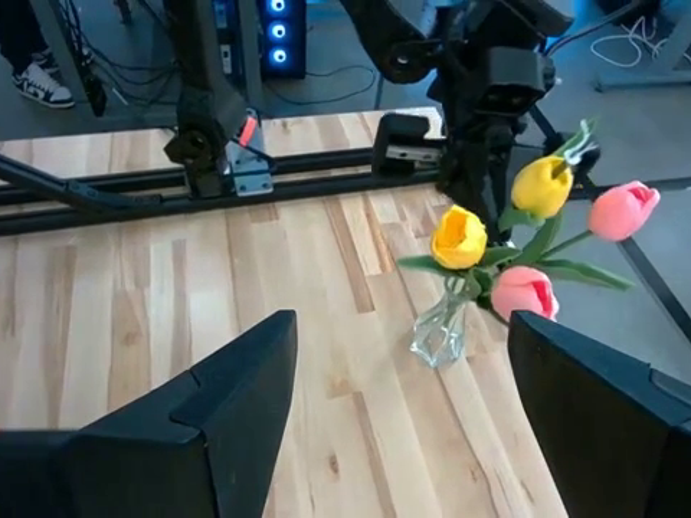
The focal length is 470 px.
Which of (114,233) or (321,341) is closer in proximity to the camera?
(321,341)

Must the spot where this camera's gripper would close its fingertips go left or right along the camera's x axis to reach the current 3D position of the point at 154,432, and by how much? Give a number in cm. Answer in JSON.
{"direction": "left", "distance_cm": 3.9}

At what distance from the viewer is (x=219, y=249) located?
62.5 cm

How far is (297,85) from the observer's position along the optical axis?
2.257 m

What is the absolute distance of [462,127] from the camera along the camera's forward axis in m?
0.379

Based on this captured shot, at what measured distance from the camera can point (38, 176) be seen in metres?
0.560

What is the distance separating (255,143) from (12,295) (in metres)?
0.367

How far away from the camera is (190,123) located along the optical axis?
54.6 centimetres

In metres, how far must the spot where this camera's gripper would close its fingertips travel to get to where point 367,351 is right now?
0.453

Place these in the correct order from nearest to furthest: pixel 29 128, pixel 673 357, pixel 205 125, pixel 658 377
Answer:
pixel 658 377, pixel 205 125, pixel 673 357, pixel 29 128

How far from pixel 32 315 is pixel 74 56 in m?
1.254

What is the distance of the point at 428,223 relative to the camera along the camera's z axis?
2.227 feet

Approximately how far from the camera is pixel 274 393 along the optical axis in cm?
8.7

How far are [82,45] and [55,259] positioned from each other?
123.8 centimetres

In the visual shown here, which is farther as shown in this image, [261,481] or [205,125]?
[205,125]

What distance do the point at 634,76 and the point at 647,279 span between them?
4.812ft

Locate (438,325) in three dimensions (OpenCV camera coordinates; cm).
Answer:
(9.9, 7.1, 49.4)

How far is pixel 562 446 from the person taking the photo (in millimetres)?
87

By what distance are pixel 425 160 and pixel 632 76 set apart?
2.844 metres

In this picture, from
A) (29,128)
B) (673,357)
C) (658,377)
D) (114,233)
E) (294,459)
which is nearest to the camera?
(658,377)

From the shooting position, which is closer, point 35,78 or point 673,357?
point 673,357

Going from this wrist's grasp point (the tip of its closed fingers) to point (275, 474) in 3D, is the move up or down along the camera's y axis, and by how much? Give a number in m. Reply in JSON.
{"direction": "down", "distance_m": 0.195}

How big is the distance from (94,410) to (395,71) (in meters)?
0.449

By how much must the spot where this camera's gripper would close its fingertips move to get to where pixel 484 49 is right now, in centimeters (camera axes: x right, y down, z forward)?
(10.1, -19.5, 27.9)

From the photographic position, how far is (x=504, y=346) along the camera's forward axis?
56.8 centimetres

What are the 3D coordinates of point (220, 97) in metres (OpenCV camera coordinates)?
(-0.142, -0.186, 0.544)

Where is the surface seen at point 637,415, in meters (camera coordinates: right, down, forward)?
(0.042, 0.023, 0.066)
